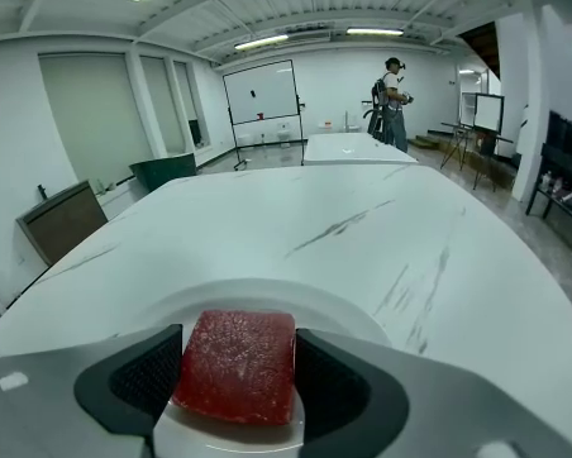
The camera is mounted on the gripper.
The range from the camera to the surface at (x=106, y=171) is 2.0 meters.
The estimated depth of the surface at (x=215, y=177) from the camera is 0.5 meters.
The surface at (x=308, y=266) sits 0.2 meters from the camera.
The surface at (x=338, y=80) and the surface at (x=151, y=80) differ in depth, and the closer of them is the surface at (x=151, y=80).
